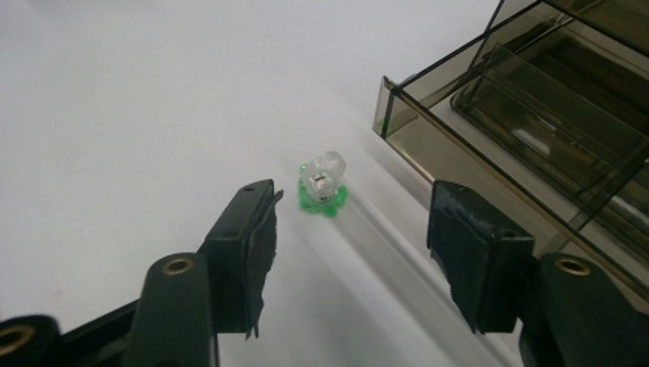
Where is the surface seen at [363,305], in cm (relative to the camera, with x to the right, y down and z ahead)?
(1.6, 4.9, 13.4)

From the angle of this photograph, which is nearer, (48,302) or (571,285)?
(571,285)

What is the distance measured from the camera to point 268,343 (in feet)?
0.408

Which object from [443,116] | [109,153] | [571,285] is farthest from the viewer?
[443,116]

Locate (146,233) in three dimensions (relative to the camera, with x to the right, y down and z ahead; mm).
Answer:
(-78, 22, 145)

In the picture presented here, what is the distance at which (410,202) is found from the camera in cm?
16.1

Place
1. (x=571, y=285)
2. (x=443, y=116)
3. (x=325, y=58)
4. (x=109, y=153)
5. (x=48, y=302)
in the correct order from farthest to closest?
(x=325, y=58) > (x=443, y=116) > (x=109, y=153) > (x=48, y=302) > (x=571, y=285)

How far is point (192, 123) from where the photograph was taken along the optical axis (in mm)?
180

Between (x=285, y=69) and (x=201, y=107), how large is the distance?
0.188 ft

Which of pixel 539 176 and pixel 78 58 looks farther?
pixel 78 58

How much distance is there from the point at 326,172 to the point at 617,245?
0.141 m

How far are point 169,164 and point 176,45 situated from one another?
97mm

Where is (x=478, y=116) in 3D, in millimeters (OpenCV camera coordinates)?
(86, -37, 186)

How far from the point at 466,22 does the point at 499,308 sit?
244mm

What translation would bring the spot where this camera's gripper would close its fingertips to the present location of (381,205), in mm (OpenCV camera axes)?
(19, 4, 47)

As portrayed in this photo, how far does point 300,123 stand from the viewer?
7.27 inches

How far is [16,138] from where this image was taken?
167 mm

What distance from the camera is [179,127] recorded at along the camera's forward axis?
17.8cm

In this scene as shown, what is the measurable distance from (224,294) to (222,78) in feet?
0.537

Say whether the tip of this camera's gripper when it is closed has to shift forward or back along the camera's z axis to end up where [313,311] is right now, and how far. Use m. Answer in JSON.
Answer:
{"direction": "forward", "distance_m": 0.019}

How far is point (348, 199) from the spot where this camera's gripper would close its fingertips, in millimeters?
48

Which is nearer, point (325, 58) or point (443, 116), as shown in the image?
point (443, 116)

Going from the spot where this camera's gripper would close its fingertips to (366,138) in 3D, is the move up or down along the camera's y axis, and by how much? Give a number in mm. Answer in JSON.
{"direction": "up", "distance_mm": 31}

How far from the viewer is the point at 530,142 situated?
0.554 ft

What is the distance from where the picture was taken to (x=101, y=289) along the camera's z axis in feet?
0.430

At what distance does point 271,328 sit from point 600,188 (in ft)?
0.523

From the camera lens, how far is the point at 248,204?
0.082m
